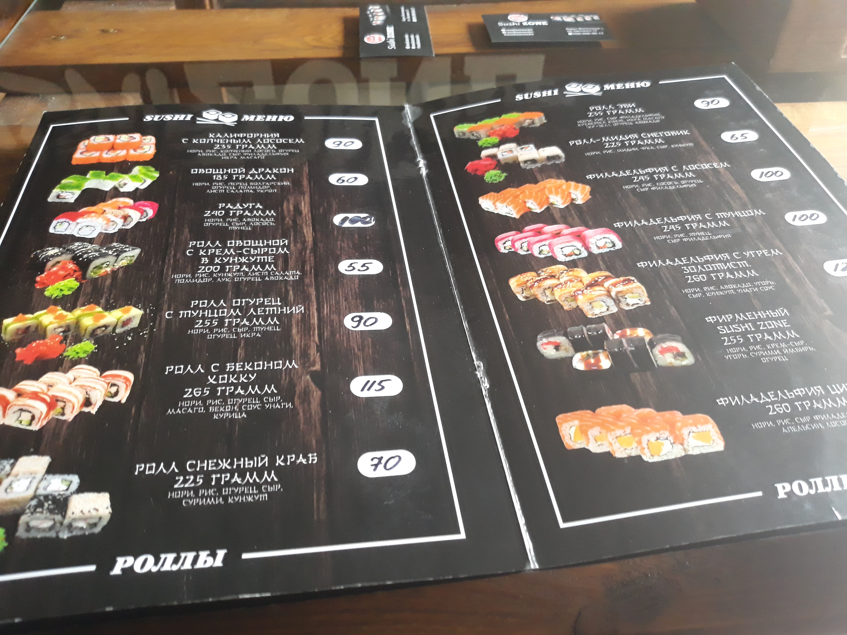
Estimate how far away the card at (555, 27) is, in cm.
48.3
